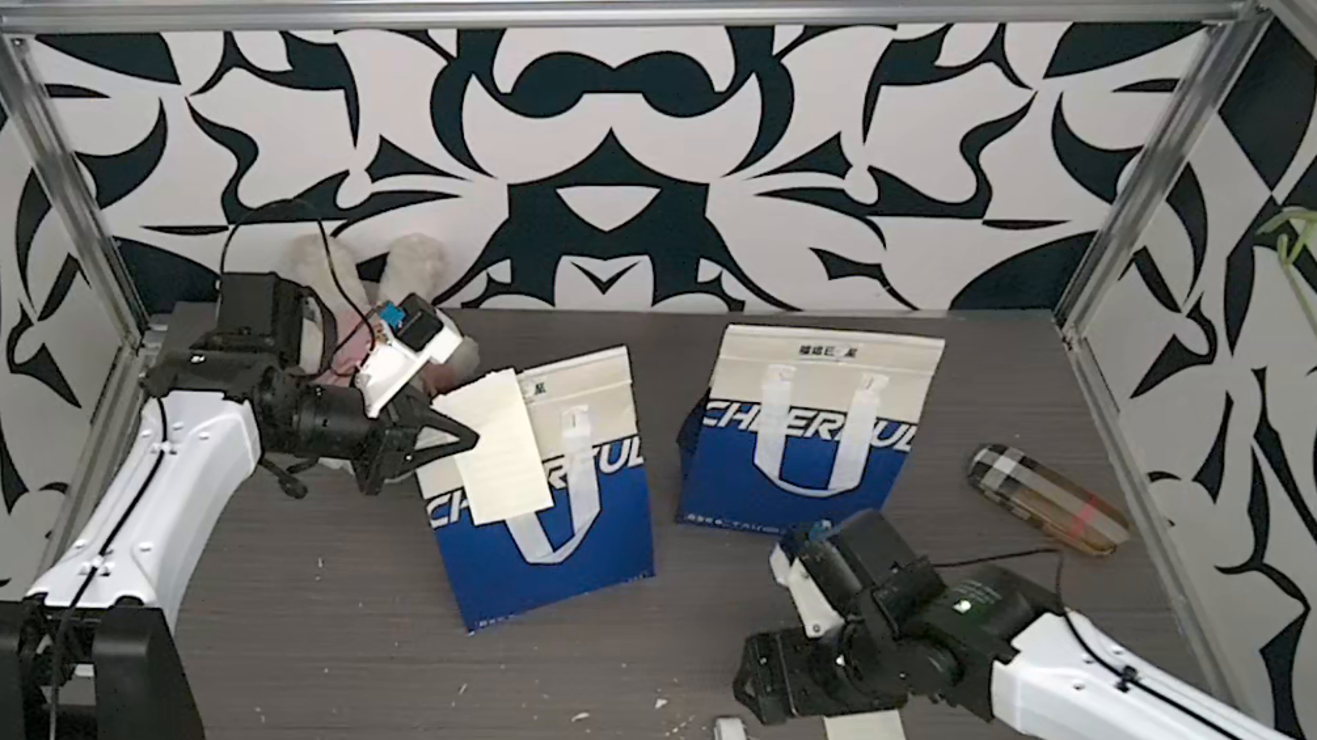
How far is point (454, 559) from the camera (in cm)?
86.6
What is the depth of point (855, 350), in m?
0.861
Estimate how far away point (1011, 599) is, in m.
0.590
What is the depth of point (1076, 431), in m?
1.133
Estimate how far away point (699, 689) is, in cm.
92.5
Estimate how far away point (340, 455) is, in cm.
75.4
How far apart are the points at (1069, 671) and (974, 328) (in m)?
0.781
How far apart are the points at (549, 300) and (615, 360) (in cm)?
45.6
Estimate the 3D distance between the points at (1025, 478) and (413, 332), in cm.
68.4
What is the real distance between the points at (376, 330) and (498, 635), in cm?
35.9
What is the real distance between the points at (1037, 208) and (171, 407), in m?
0.996
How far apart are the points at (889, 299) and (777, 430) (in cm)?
44.1
